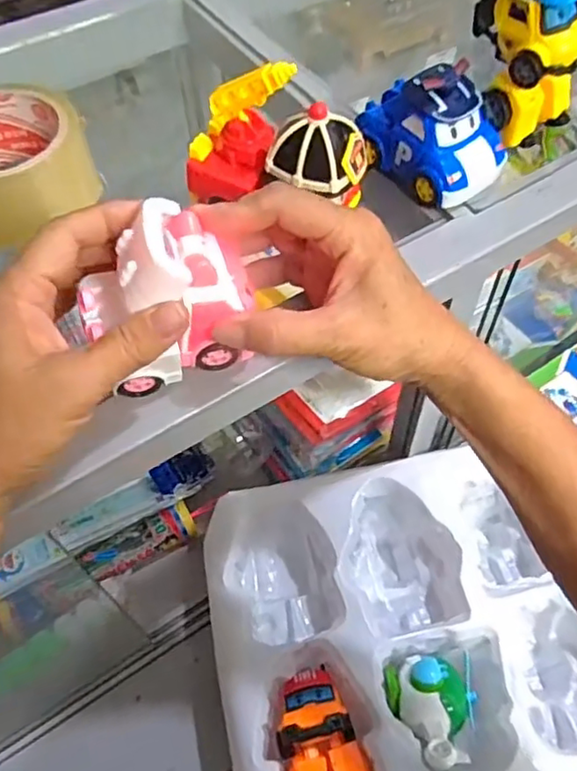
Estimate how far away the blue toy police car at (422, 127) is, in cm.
39.2
